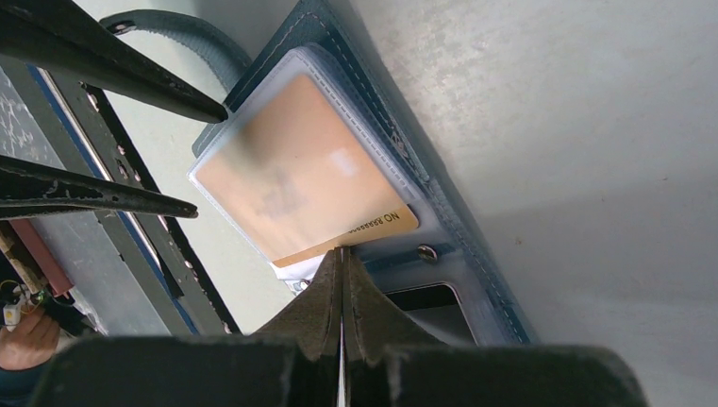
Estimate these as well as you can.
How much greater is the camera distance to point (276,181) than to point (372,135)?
0.031 metres
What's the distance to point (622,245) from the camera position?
0.092 metres
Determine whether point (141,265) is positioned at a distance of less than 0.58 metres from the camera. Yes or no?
yes
